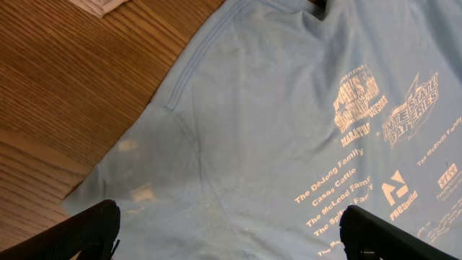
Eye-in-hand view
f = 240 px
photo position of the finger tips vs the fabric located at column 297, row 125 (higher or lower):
Lower.
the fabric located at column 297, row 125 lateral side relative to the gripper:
Right.
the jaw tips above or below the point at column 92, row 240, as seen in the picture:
Above.
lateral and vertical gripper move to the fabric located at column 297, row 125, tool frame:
7.7 cm right, 4.2 cm down.
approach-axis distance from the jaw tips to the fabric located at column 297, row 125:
17.6 cm.
